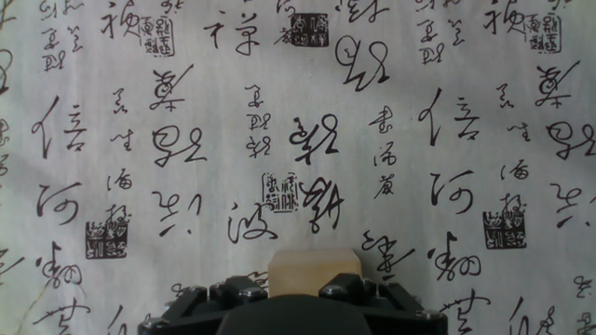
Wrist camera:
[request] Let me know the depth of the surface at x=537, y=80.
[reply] 33 cm.
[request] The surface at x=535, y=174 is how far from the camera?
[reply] 33 cm.
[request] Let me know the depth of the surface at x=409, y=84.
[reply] 33 cm.
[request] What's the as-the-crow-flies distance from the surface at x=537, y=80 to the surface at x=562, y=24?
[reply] 5 cm.
